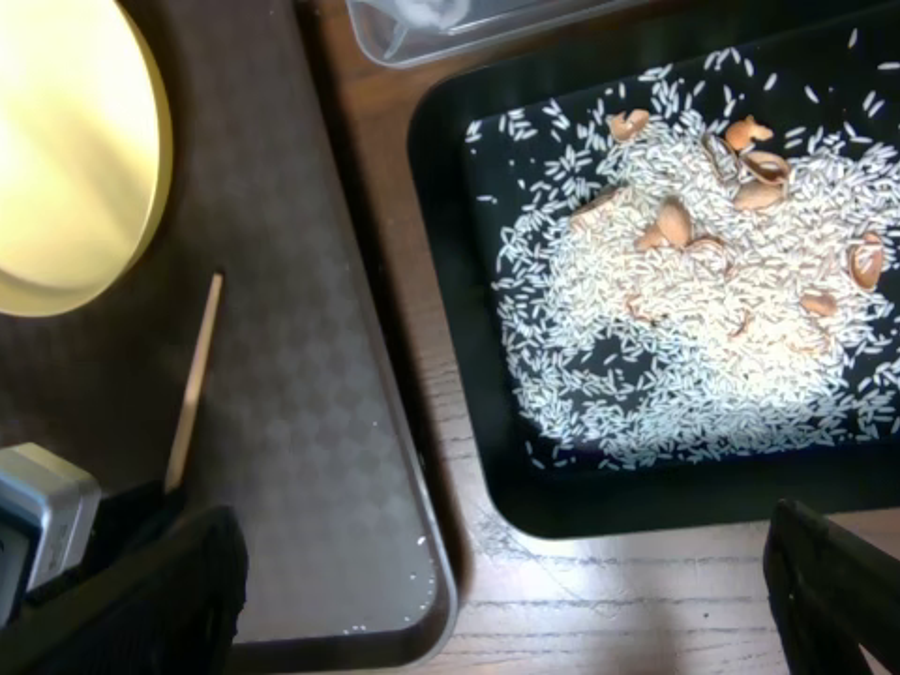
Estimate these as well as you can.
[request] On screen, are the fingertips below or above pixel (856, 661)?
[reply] above
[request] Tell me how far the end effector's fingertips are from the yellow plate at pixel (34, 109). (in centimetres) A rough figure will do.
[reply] 36 cm
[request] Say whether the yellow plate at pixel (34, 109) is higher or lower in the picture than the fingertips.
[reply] higher
